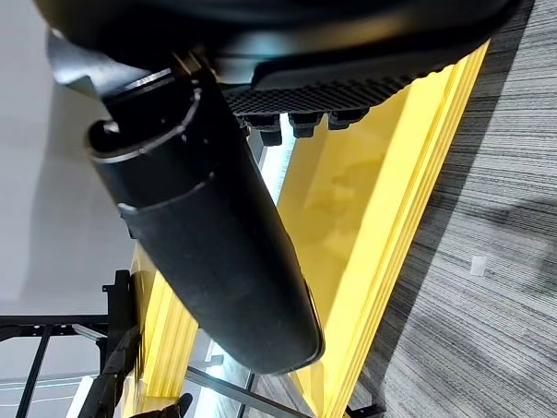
**Question:** Relative to the camera, is the surface at column 197, row 222 farther off than the surface at column 332, row 316?
**Answer:** No.

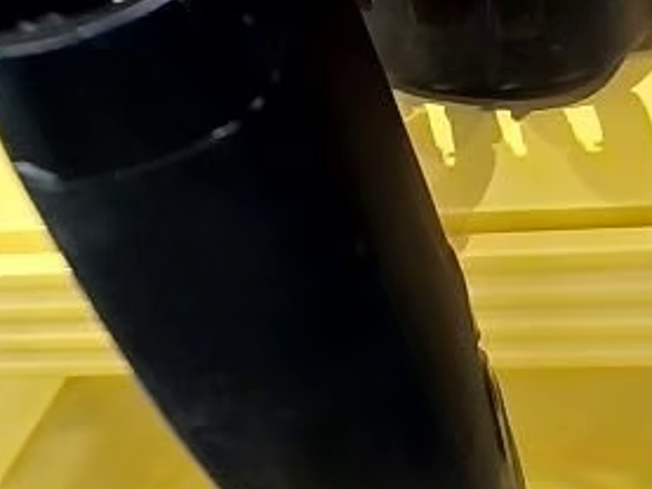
**Question:** Relative to the camera, is the surface at column 3, row 320 farther off than the surface at column 570, row 71?
**Answer:** Yes.

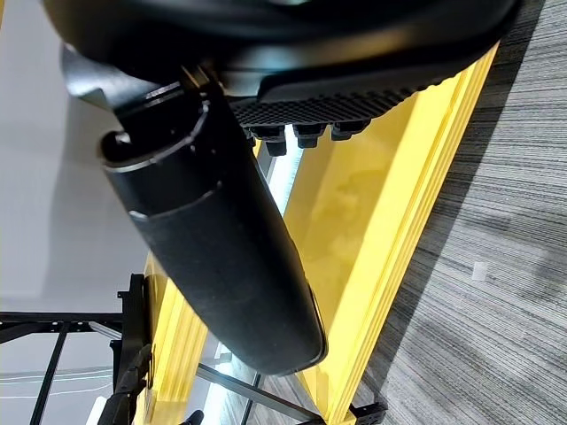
**Question:** Relative to the camera, is the surface at column 352, row 312 farther off than the surface at column 166, row 339?
**Answer:** Yes.

